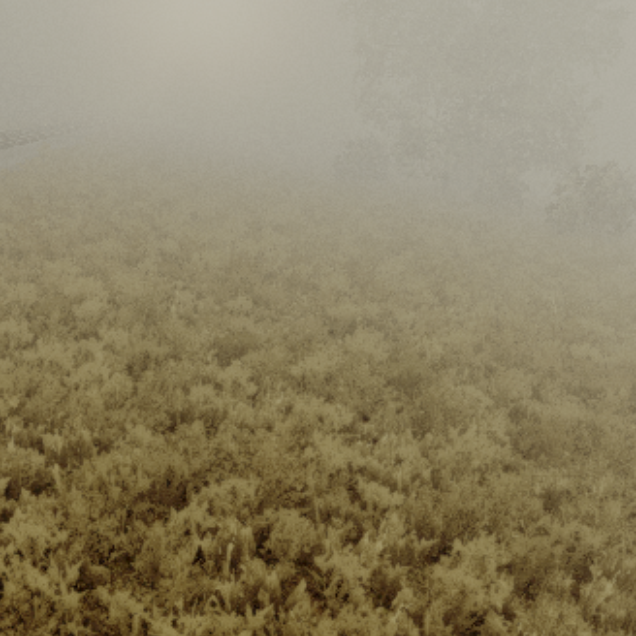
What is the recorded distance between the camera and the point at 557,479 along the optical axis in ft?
20.7

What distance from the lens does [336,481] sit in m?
5.98

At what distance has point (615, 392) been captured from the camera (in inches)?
349

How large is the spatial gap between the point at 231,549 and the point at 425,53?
34937 millimetres

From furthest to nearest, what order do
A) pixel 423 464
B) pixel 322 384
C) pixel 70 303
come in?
pixel 70 303
pixel 322 384
pixel 423 464

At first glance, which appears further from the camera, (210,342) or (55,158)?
(55,158)

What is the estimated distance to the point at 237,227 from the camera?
673 inches

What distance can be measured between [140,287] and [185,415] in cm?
340

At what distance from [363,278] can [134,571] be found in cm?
944

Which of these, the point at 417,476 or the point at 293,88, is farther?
the point at 293,88

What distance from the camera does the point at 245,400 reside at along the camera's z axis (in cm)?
686

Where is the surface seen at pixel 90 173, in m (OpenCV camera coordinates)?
(-8.44, -5.27, 22.43)

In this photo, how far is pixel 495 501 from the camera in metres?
5.42

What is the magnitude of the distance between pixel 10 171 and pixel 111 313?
15.1m

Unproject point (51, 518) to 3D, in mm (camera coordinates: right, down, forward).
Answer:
(-1955, 1472, 4264)

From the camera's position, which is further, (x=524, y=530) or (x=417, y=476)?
(x=417, y=476)

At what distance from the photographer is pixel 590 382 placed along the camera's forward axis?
29.1 feet

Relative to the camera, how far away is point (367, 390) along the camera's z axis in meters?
7.44

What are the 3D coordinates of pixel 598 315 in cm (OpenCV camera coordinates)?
(575, 0, 1370)

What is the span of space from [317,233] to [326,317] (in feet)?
27.5

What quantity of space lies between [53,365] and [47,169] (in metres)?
18.3

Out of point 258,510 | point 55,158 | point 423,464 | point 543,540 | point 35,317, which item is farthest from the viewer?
point 55,158
